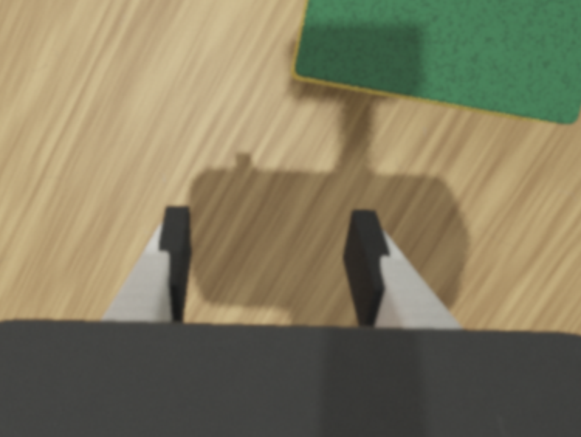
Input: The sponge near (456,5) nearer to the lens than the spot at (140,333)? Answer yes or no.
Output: no
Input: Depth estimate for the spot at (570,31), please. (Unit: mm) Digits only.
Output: 188
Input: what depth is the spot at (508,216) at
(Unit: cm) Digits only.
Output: 24.8
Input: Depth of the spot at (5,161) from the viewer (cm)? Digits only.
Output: 23.0
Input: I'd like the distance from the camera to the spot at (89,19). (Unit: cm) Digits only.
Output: 21.4
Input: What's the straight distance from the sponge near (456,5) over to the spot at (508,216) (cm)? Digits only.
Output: 11.0
